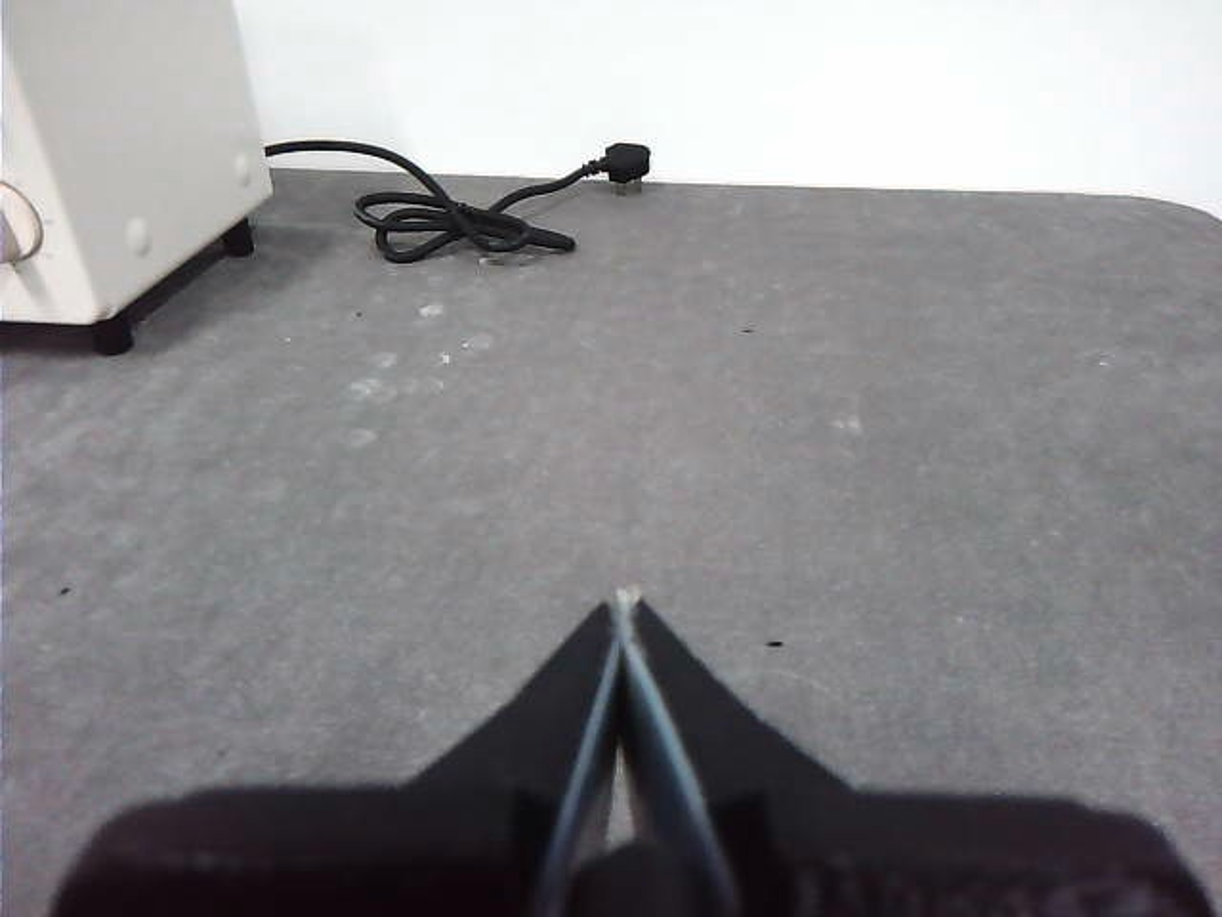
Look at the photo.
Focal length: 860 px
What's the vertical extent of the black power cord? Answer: about 3.0 centimeters
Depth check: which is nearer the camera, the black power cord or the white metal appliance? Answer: the white metal appliance
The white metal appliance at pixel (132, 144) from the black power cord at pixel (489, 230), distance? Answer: about 21.4 centimeters
